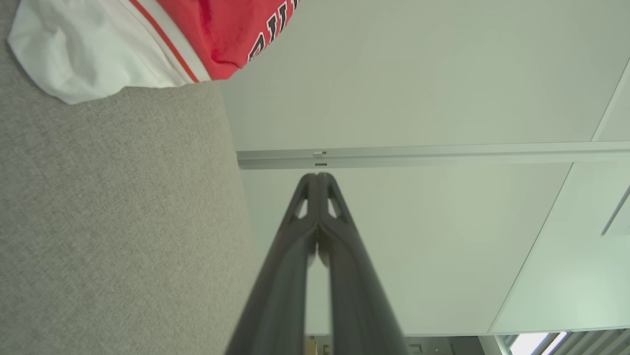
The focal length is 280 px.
Along the camera's viewing axis, pixel x=541, y=182 is 748 mm out.
The distance from the camera to pixel x=145, y=275 is 213 mm.
Comparing how far pixel x=208, y=188 and pixel x=317, y=126 are from the camera, the farther is pixel x=317, y=126.
The camera is separated from pixel x=60, y=176 by 144 mm.
Looking at pixel x=107, y=183 and pixel x=135, y=228, what sits nearer the lens is pixel x=107, y=183.
